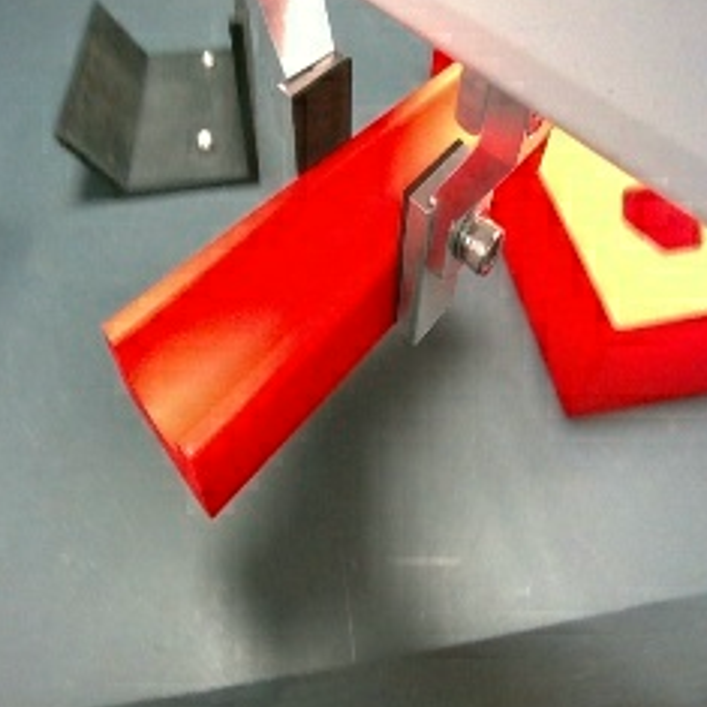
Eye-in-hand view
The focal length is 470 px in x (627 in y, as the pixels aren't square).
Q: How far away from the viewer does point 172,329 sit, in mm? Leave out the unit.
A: 115
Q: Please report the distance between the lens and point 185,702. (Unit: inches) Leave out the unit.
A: 5.8
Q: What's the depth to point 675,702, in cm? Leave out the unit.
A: 13.2
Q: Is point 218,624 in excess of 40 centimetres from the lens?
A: no
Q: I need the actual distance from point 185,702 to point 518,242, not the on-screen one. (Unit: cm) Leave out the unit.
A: 20.9
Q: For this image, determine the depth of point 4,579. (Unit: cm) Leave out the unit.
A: 17.3
